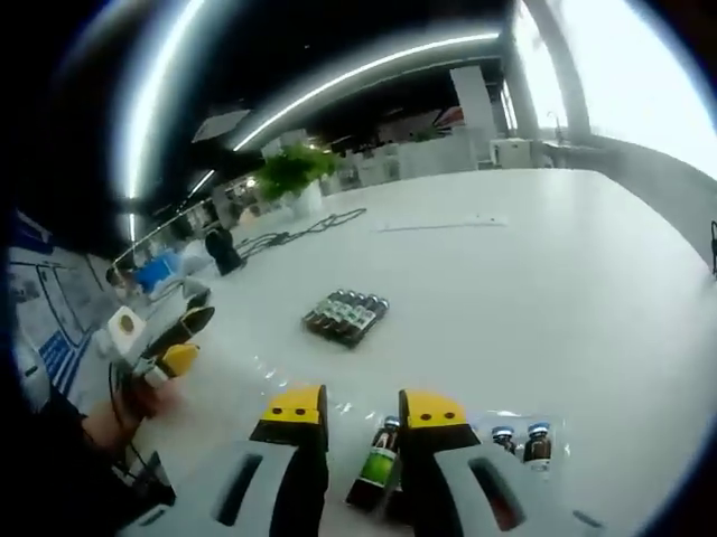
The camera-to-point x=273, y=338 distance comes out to 29.2 cm.
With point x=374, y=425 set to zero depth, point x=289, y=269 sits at 32.8 cm.
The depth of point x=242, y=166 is 473.4 cm.
